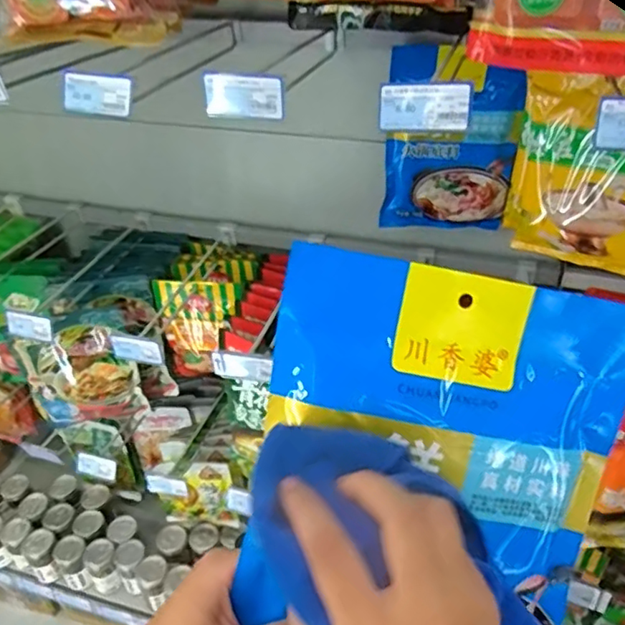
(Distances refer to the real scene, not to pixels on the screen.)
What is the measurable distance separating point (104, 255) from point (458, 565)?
3.107 feet

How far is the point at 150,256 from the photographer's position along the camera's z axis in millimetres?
1100

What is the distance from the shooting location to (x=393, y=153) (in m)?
0.859

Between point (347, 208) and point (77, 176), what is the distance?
0.597 meters

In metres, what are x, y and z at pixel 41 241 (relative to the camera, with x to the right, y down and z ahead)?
(-0.535, -0.140, 1.135)

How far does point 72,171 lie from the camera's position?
1.222 metres

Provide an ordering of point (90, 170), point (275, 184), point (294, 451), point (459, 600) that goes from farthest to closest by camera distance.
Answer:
point (90, 170) → point (275, 184) → point (294, 451) → point (459, 600)

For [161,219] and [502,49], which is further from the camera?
[161,219]

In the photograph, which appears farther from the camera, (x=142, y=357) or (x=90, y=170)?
(x=90, y=170)

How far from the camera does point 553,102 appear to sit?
736 millimetres

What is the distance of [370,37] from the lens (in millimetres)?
826

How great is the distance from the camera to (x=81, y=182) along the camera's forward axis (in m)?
1.238

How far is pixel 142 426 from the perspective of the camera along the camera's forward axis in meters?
1.264

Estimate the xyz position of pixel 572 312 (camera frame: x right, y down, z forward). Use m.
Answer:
(0.137, 0.000, 0.302)

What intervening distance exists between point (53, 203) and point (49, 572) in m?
0.810

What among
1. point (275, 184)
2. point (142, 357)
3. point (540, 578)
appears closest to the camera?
point (540, 578)

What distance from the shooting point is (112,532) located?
1275 millimetres

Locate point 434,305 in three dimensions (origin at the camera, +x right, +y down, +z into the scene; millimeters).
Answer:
(65, -4, 303)

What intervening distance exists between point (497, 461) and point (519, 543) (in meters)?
0.049

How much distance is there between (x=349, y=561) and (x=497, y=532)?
112 millimetres

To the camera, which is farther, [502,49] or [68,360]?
[68,360]

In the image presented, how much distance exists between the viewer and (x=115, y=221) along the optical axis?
1181mm

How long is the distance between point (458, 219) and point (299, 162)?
32.1 centimetres
